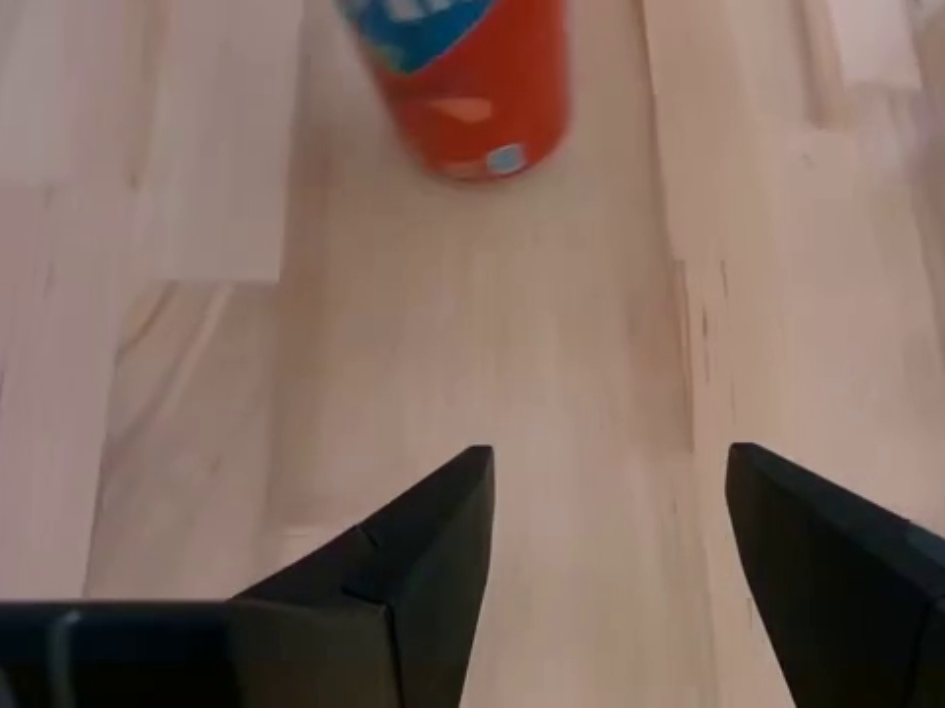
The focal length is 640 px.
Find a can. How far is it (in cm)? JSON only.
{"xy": [465, 58], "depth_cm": 17.1}
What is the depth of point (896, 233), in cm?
26.8
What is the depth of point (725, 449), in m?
0.225
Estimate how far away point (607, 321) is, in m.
0.231
